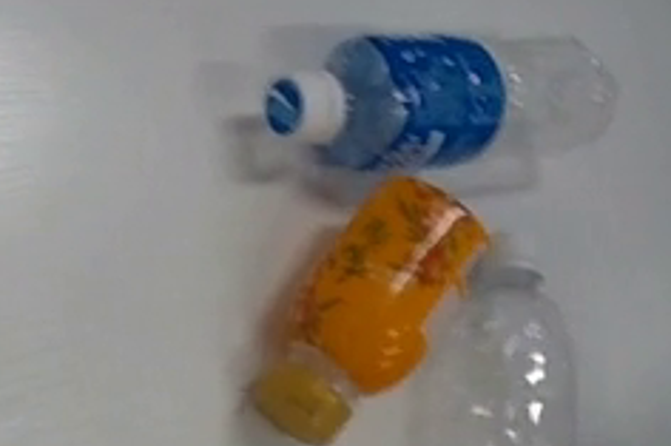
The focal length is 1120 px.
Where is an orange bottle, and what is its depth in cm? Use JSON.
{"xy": [353, 339], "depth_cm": 46.4}
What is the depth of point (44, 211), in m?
0.441
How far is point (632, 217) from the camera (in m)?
0.674
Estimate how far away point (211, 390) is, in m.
0.478
